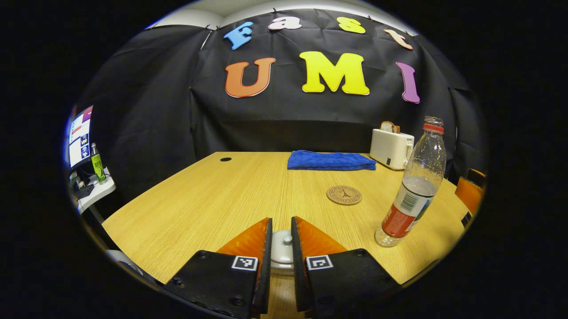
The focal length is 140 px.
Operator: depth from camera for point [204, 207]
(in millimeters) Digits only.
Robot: 252
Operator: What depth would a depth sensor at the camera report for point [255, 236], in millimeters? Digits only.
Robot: 102
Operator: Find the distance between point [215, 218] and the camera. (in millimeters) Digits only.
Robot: 224
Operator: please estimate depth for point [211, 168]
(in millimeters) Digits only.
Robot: 484
